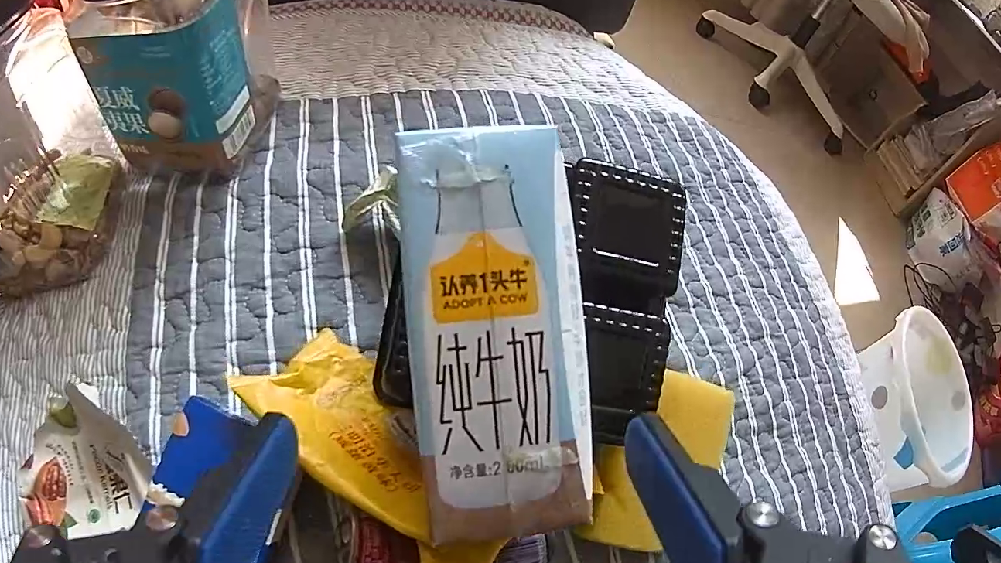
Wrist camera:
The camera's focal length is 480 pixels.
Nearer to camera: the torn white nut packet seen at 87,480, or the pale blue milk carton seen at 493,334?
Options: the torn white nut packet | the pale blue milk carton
the pale blue milk carton
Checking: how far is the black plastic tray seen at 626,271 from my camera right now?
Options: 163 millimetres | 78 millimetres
163 millimetres
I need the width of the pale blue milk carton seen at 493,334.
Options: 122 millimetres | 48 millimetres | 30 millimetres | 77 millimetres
48 millimetres
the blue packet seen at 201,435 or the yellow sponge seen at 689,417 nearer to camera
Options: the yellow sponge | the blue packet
the blue packet
